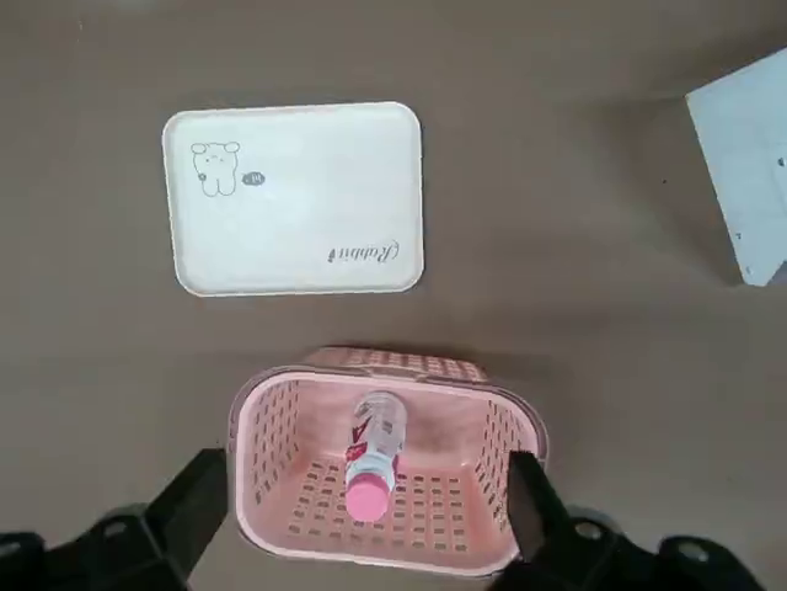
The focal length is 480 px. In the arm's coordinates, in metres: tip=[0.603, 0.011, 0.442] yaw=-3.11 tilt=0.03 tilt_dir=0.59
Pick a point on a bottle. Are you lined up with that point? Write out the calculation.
Bottle: pixel (375, 448)
Spot straight below the gripper: (404, 291)
Offset right in the image: about -0.024 m
Offset up in the image: about -0.134 m
Image right, in the arm's axes = (cos(yaw), sin(yaw)) = (cos(-3.11), sin(-3.11)) = (-1.000, -0.032)
Image up, in the arm's axes = (-sin(yaw), cos(yaw)) = (0.032, -1.000)
Move = offset right * image right + offset up * image up = -0.024 * (-1.000, -0.032) + (-0.134) * (0.032, -1.000) = (0.020, 0.135) m
Target = tip + move = (0.603, 0.011) + (0.020, 0.135) = (0.623, 0.146) m
Length of the move = sqrt(0.020^2 + 0.135^2) = 0.136 m
Lined up (within 0.02 m)? 0.136 >= 0.02, so no
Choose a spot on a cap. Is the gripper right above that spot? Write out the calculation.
Cap: pixel (367, 495)
Spot straight below the gripper: (404, 291)
Offset right in the image: about -0.029 m
Offset up in the image: about -0.155 m
Image right, in the arm's axes = (cos(yaw), sin(yaw)) = (cos(-3.11), sin(-3.11)) = (-1.000, -0.032)
Image up, in the arm's axes = (-sin(yaw), cos(yaw)) = (0.032, -1.000)
Move = offset right * image right + offset up * image up = -0.029 * (-1.000, -0.032) + (-0.155) * (0.032, -1.000) = (0.024, 0.156) m
Target = tip + move = (0.603, 0.011) + (0.024, 0.156) = (0.627, 0.167) m
Length of the move = sqrt(0.024^2 + 0.156^2) = 0.158 m
Lined up (within 0.02 m)? 0.158 >= 0.02, so no
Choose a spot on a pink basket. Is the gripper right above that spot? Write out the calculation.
Pink basket: pixel (444, 523)
Spot straight below the gripper: (404, 291)
Offset right in the image: about 0.046 m
Offset up in the image: about -0.248 m
Image right, in the arm's axes = (cos(yaw), sin(yaw)) = (cos(-3.11), sin(-3.11)) = (-1.000, -0.032)
Image up, in the arm's axes = (-sin(yaw), cos(yaw)) = (0.032, -1.000)
Move = offset right * image right + offset up * image up = 0.046 * (-1.000, -0.032) + (-0.248) * (0.032, -1.000) = (-0.054, 0.247) m
Target = tip + move = (0.603, 0.011) + (-0.054, 0.247) = (0.549, 0.258) m
Length of the move = sqrt((-0.054)^2 + 0.247^2) = 0.253 m
Lined up (within 0.02 m)? 0.253 >= 0.02, so no
